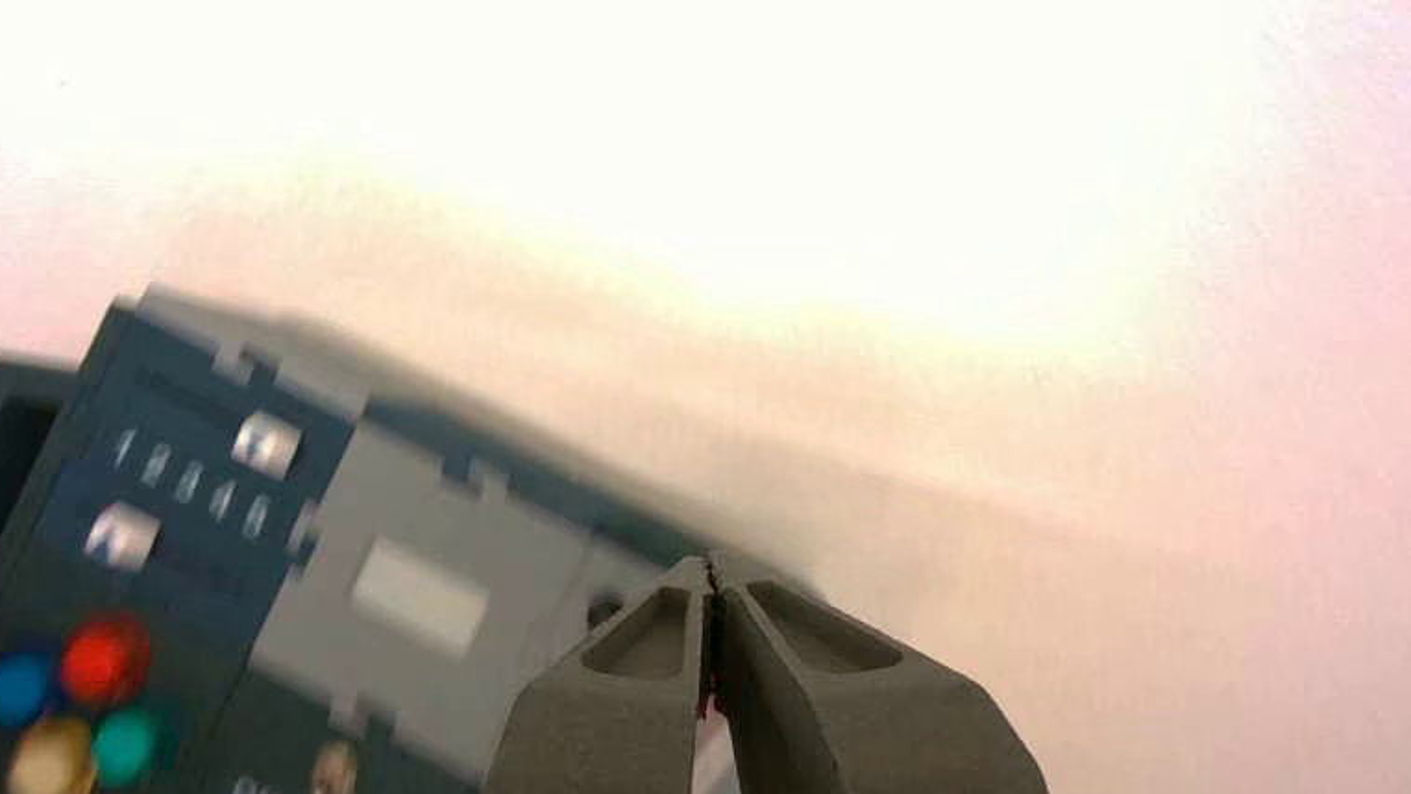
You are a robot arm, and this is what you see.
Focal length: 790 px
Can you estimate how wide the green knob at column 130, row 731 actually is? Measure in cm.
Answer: About 2.4cm across.
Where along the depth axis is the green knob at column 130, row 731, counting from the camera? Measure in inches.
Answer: 11.7in from the camera.
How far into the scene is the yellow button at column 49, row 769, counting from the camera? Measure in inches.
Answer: About 11.7in from the camera.
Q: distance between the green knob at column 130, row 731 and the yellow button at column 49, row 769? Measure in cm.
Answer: About 3.4cm apart.
